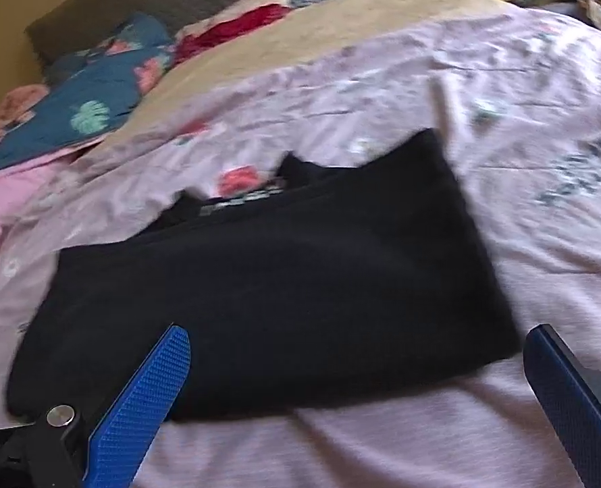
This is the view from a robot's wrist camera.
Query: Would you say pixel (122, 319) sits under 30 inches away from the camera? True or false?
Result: true
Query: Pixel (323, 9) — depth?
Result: 52.4 inches
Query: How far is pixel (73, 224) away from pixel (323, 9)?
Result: 46.9 inches
